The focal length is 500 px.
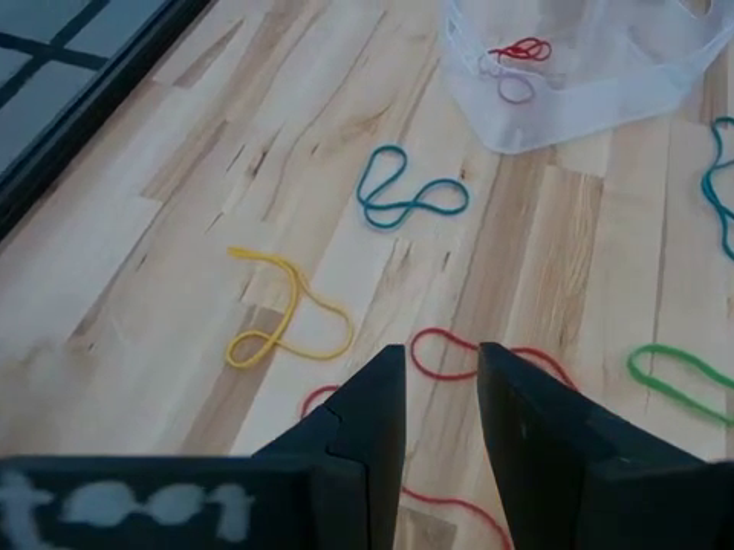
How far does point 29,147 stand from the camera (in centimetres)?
39.4

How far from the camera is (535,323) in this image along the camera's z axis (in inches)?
12.07

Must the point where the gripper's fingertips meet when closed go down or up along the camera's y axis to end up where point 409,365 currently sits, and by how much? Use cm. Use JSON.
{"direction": "down", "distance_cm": 3.5}

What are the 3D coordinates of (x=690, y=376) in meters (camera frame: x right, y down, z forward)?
(0.194, 0.061, 0.281)

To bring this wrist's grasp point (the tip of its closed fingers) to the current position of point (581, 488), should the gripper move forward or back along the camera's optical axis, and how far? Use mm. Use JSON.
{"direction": "back", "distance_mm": 51}

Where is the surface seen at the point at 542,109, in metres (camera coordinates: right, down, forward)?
(0.141, -0.133, 0.388)

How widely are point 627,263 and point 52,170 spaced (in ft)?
1.41

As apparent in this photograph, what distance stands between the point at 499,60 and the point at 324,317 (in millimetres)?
284

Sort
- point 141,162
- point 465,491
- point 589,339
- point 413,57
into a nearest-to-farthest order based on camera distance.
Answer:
point 465,491 < point 589,339 < point 141,162 < point 413,57

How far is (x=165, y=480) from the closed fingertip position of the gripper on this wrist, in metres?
0.08

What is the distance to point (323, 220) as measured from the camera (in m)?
0.36

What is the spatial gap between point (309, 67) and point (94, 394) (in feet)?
1.03

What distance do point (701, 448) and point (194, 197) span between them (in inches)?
14.59

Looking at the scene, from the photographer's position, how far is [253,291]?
1.105ft

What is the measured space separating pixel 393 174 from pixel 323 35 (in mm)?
188

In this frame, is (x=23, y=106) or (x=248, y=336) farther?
(x=23, y=106)

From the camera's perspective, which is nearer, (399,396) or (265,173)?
(399,396)

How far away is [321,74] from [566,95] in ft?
0.69

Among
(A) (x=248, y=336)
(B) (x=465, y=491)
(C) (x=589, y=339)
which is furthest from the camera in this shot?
(A) (x=248, y=336)

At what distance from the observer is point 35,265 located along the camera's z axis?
1.185 ft

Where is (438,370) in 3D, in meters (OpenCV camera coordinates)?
(0.043, 0.058, 0.297)

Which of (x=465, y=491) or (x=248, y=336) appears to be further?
(x=248, y=336)

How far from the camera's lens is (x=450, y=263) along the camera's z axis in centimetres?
33.4

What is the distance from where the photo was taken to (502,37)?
452mm

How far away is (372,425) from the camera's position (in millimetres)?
69

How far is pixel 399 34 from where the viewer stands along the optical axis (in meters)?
0.47

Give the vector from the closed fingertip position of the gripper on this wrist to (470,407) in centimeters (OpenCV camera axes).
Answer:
(4.3, 5.7, 17.6)
